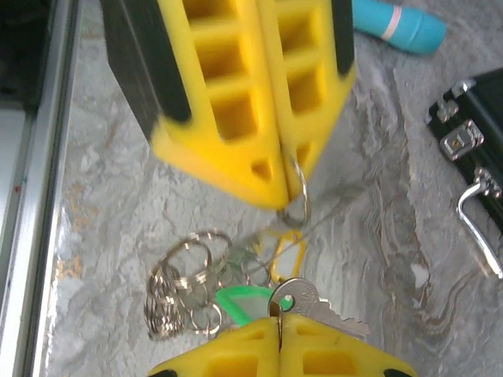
Suppose the right side of the image were blacked out. Would the chrome handle near column 477, row 234 be hidden?
Yes.

If I'm looking into the lens and want the silver key near column 319, row 311 moved next to the chrome handle near column 477, row 234, do I move it to my right or left?
Left.

Sorting items by how far they are from the camera, farthest first, does the chrome handle near column 477, row 234 come after the silver key near column 319, row 311?
No.

